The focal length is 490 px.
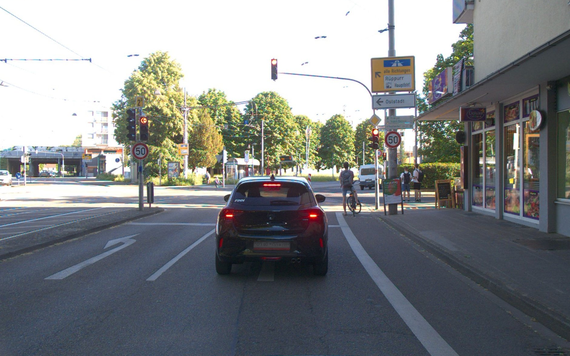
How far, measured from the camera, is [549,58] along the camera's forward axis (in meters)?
8.41

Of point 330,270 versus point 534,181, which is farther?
point 534,181

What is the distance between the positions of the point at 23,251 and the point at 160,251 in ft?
7.81

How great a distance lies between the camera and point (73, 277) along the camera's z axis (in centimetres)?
702

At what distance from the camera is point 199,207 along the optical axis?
2058cm

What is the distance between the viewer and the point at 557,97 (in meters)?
10.5

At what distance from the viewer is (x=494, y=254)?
8.23 metres

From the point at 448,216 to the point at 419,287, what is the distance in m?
8.71

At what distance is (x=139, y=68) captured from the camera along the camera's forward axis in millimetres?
60581

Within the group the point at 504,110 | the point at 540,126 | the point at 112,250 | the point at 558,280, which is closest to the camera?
the point at 558,280

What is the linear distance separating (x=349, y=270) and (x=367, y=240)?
3.35 meters

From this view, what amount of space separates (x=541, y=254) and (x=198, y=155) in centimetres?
5752

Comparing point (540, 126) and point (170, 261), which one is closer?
point (170, 261)

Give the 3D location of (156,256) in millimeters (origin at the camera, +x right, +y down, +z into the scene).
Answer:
(-2288, 1335, 8744)

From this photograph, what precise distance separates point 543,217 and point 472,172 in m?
5.82

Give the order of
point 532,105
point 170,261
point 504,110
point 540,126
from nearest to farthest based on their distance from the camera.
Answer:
point 170,261 < point 540,126 < point 532,105 < point 504,110

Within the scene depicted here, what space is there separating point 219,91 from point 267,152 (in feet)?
40.1

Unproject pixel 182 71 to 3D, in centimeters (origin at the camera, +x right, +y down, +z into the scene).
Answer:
(-1256, -1242, 6023)

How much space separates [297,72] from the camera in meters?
20.9

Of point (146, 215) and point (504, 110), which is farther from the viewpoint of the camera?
point (146, 215)

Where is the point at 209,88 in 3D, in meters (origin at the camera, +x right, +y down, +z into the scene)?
(-11.76, -13.29, 76.72)

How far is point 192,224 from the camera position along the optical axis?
14231 millimetres

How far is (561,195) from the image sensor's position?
10.6 metres
